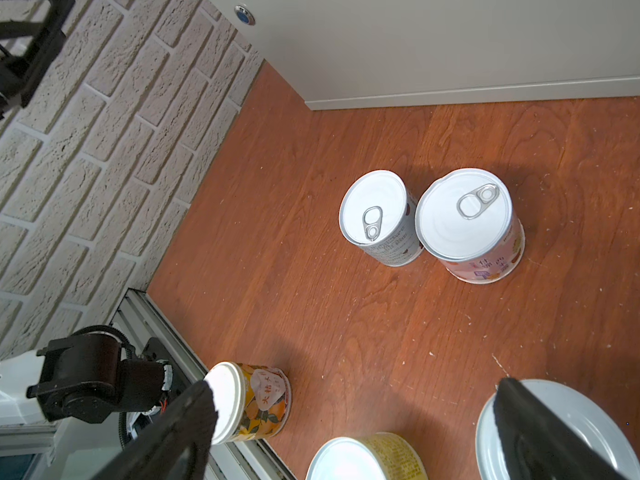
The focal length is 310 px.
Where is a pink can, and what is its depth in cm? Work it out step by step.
Pixel: (471, 231)
Opposite edges: (447, 174), (490, 282)
Span in pixels = √((490 - 447)² + (282 - 174)²) = 116 px
Physical span ≈ 9.2 cm
Distance = focal length × physical span / span in pixels = 310 × 9.2 / 116 = 24.6 cm
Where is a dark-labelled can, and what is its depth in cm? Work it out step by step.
Pixel: (379, 206)
Opposite edges: (354, 182), (411, 261)
Span in pixels = √((411 - 354)² + (261 - 182)²) = 97 px
Physical span ≈ 9.5 cm
Distance = focal length × physical span / span in pixels = 310 × 9.5 / 97 = 30.4 cm
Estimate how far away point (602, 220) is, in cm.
24.0
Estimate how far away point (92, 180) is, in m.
0.61
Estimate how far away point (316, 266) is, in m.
0.40
